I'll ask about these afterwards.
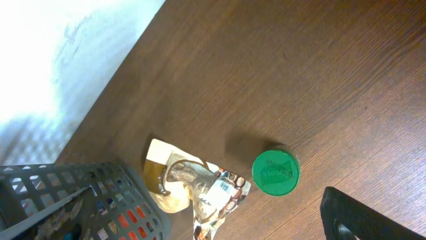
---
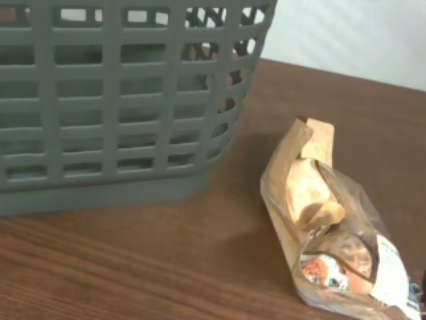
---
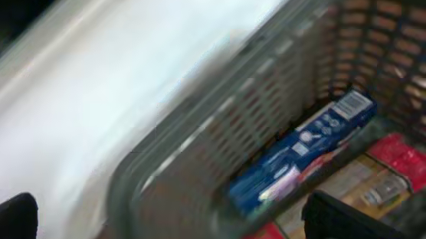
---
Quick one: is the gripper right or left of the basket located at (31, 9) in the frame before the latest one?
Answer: right
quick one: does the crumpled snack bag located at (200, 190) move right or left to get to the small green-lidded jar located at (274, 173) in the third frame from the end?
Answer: right
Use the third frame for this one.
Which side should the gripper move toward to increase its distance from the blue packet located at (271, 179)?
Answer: left
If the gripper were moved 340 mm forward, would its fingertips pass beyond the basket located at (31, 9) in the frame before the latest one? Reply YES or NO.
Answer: YES
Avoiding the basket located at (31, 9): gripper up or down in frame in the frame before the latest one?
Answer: down
